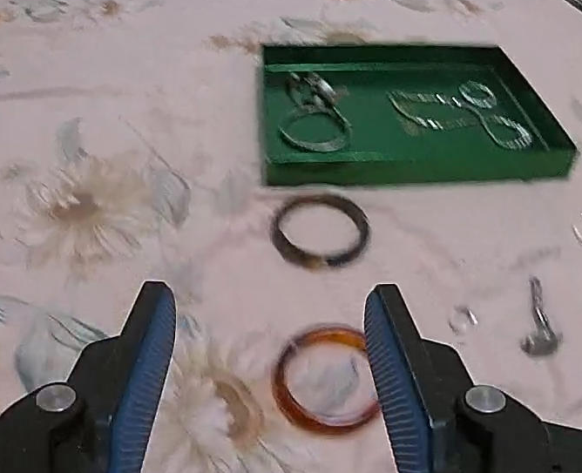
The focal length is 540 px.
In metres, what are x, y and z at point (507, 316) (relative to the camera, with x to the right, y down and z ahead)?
(0.159, 0.063, 0.373)

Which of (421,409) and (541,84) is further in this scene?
(541,84)

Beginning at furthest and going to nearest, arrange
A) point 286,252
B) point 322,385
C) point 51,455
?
point 286,252 → point 322,385 → point 51,455

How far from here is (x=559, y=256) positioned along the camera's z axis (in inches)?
16.12

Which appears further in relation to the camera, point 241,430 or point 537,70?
point 537,70

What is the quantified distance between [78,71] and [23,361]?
0.39 meters

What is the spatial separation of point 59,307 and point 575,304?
38.5 cm

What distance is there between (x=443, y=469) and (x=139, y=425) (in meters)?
0.05

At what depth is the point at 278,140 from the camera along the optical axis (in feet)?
1.66

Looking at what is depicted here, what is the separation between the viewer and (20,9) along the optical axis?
2.372 ft

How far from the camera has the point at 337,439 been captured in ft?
1.02

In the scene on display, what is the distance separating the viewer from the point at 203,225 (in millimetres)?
424

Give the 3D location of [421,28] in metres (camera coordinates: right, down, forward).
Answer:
(0.186, -0.287, 0.697)

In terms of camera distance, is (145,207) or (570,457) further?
(145,207)

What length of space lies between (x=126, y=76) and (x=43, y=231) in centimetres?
24.7

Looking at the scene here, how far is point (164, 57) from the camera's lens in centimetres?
61.1

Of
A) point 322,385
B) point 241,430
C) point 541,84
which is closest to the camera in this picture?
point 241,430

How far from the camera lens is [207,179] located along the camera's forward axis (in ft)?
1.51

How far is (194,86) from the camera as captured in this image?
56.3 cm

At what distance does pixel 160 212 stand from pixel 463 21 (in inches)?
21.94

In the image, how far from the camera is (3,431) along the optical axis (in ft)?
0.22

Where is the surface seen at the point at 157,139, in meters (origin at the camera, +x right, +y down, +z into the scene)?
(-0.127, -0.090, 0.493)

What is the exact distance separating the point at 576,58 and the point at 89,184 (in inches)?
25.69
